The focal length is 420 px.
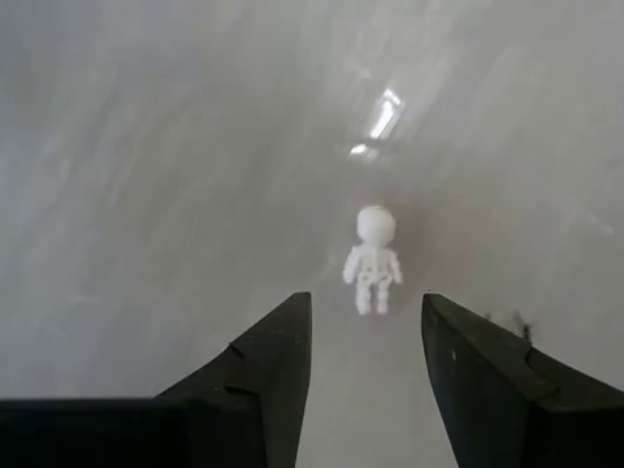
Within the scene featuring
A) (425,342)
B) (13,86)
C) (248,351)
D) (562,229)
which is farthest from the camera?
(562,229)

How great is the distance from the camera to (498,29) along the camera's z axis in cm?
13.0

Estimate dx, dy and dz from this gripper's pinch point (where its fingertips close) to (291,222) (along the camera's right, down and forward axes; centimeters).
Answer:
(-2.1, -2.4, 2.9)

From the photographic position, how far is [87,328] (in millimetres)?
140

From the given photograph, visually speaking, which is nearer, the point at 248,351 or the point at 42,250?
the point at 248,351

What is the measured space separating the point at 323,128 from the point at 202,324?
0.076 m

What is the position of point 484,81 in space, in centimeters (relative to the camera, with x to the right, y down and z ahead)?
(5.6, -4.9, 13.3)

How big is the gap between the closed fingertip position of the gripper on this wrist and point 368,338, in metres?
0.045

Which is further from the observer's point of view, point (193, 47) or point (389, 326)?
point (389, 326)

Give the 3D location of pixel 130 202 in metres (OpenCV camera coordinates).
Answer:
(-0.056, -0.010, 0.133)

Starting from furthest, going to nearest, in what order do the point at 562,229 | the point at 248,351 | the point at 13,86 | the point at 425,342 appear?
the point at 562,229 > the point at 13,86 > the point at 425,342 > the point at 248,351

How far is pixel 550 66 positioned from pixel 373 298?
0.316 feet

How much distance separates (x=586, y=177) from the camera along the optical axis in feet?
0.471

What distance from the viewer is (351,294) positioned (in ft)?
0.477

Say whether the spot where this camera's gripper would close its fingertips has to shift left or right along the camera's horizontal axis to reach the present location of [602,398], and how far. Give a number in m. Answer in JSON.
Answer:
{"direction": "right", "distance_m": 0.025}

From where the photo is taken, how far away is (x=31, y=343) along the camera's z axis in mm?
140

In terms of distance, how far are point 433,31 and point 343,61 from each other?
30 mm

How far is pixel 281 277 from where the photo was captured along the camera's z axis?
0.142 meters

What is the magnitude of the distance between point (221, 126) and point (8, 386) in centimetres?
11.2

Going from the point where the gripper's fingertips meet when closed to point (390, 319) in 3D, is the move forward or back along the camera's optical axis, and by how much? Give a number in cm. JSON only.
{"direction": "forward", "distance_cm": 4.0}

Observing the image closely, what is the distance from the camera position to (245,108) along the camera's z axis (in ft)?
0.424

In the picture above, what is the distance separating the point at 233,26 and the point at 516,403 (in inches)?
4.69

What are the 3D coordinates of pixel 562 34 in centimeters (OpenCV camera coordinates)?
(8.1, -6.5, 13.2)

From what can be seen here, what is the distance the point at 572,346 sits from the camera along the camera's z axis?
158 mm

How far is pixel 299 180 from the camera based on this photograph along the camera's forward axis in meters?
0.135

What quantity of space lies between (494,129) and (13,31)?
14.6cm
